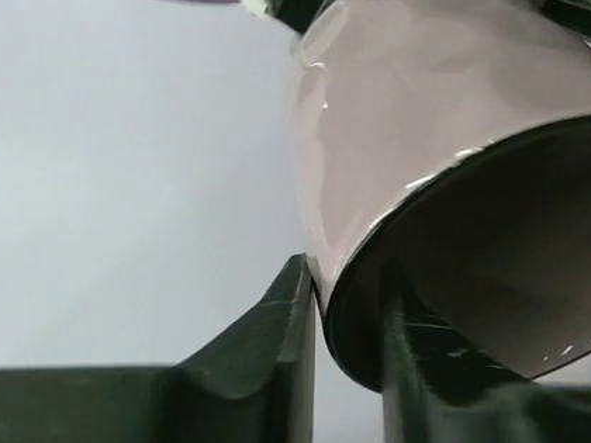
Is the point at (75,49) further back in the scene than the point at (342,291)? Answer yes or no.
Yes
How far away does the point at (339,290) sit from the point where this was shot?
11.0 centimetres
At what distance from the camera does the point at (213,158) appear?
63.6 centimetres
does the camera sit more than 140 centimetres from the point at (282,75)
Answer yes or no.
No
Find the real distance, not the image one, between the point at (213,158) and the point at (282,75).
12.4 centimetres
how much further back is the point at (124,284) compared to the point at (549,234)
48.6 centimetres
